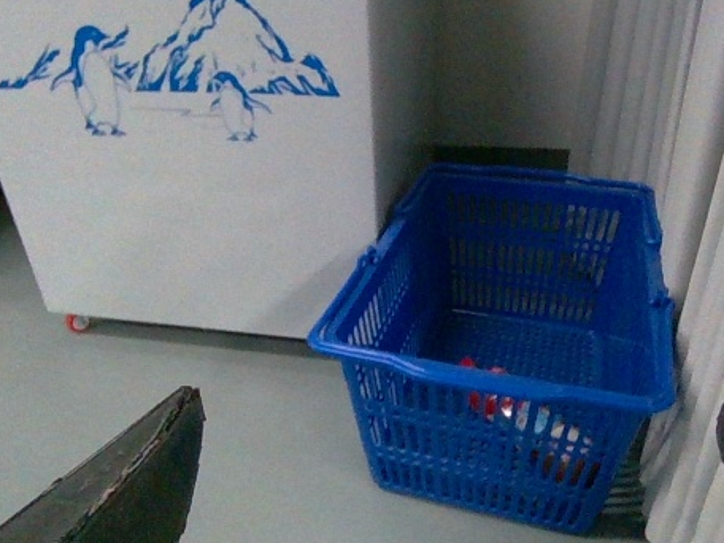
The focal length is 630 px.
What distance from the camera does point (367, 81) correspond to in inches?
27.53

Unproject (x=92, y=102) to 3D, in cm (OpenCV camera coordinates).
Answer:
(-32.2, -20.3, 77.8)

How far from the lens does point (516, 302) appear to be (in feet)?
3.232

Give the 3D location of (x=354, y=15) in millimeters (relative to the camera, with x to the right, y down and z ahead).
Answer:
(-7, -270, 666)

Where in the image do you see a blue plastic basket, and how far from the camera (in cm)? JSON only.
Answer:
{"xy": [515, 343], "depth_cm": 94.6}

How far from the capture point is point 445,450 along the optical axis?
684 mm

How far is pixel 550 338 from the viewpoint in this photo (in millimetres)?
952

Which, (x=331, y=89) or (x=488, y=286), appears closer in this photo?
(x=331, y=89)

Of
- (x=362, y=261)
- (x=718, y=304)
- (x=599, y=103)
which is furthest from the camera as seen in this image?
(x=599, y=103)

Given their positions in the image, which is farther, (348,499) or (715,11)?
(348,499)

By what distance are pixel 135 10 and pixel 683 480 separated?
0.747 meters

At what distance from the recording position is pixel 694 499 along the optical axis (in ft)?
1.799

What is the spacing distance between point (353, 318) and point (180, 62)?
348mm

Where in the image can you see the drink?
[489,402]

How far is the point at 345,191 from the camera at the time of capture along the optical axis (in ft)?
2.542

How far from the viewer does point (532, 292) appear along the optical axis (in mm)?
970

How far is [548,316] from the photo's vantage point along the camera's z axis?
3.224 ft

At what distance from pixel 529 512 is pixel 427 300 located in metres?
0.330

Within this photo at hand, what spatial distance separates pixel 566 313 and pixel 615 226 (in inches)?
6.46
